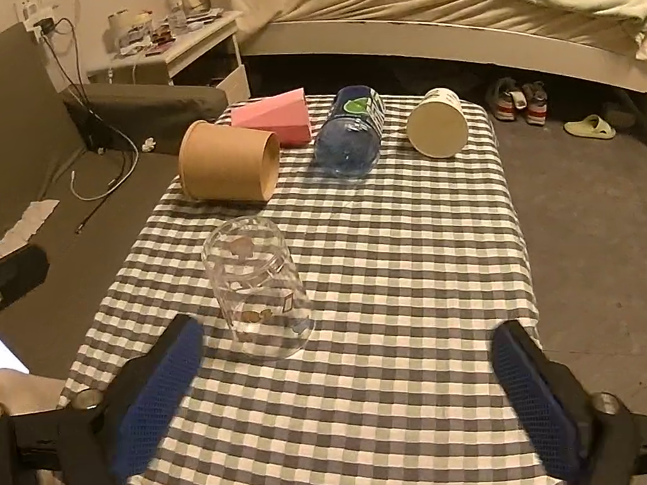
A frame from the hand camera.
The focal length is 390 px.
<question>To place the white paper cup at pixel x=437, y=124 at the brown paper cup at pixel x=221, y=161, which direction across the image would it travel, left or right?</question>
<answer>left</answer>
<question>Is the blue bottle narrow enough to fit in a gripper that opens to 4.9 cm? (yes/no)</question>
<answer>no</answer>
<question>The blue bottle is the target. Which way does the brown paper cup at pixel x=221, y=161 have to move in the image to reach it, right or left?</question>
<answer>right</answer>
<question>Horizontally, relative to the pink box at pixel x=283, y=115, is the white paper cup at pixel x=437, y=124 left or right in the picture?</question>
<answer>right</answer>
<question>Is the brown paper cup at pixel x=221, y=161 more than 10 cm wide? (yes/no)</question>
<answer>no</answer>
